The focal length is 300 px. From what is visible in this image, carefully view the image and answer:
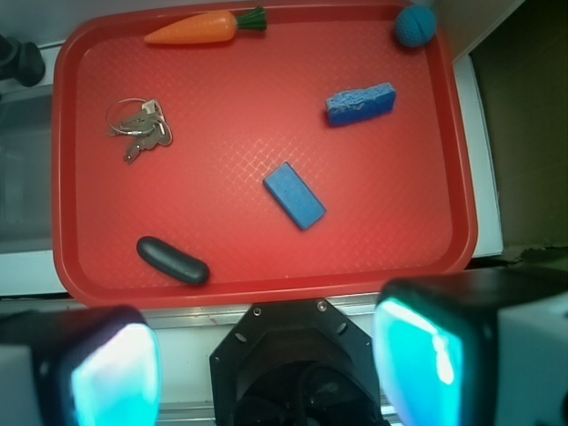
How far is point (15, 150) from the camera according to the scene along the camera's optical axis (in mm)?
262

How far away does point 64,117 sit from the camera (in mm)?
258

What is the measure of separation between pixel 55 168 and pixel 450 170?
0.365 m

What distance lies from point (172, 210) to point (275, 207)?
93 mm

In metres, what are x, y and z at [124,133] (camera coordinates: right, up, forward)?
(-0.148, 0.074, 0.267)

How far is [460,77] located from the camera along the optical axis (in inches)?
11.99

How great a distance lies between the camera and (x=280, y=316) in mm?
249

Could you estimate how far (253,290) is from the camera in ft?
0.840

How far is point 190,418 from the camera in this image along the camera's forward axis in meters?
0.251

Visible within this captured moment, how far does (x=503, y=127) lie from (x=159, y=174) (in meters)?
0.327

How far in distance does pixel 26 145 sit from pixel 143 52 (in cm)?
14.5

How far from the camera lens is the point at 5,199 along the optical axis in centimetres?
25.8

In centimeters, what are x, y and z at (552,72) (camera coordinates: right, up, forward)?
(21.6, 11.3, 22.3)

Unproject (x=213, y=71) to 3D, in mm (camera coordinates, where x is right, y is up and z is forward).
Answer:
(-67, 135, 281)

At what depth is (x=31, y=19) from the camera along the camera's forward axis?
25.5 cm

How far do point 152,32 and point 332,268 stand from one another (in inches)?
11.29

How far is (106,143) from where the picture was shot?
0.873 ft

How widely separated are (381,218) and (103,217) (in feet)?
0.836
